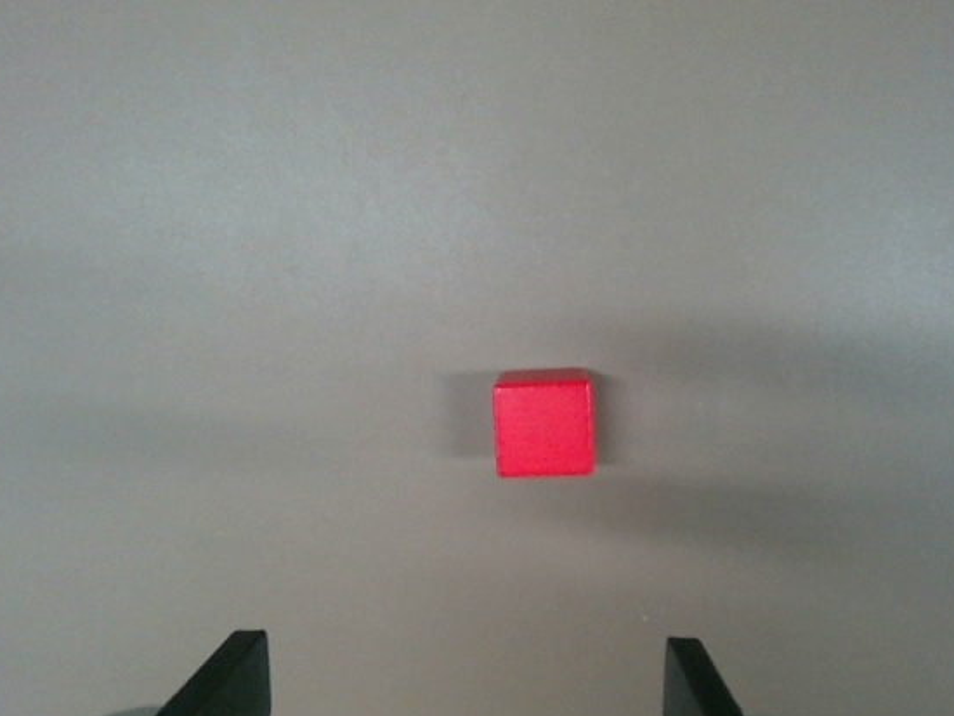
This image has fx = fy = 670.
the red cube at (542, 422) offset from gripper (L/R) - Right by 26 mm.
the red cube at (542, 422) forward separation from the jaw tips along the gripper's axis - 183 mm.
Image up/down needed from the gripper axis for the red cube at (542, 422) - Up.
